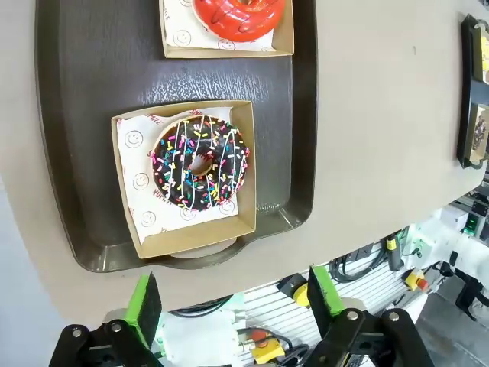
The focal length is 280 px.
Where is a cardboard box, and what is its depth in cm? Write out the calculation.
Location: (211, 232)
Opposite edges: (120, 187), (254, 165)
Size in the image = √((254 - 120)² + (187 - 165)²) = 136 px
Actual size ≈ 13.4 cm
Depth = focal length · actual size / size in the image = 280 · 13.4 / 136 = 27.6 cm
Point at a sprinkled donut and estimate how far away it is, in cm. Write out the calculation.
Location: (199, 154)
Opposite edges: (154, 179), (245, 145)
Size in the image = √((245 - 154)² + (179 - 145)²) = 97 px
Actual size ≈ 9.1 cm
Depth = focal length · actual size / size in the image = 280 · 9.1 / 97 = 26.3 cm
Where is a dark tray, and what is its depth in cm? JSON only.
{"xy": [102, 66], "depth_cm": 22.2}
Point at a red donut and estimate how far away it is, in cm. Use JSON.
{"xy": [238, 22], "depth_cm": 22.1}
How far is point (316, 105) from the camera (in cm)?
29.7
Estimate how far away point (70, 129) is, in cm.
22.8
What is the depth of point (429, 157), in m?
0.48
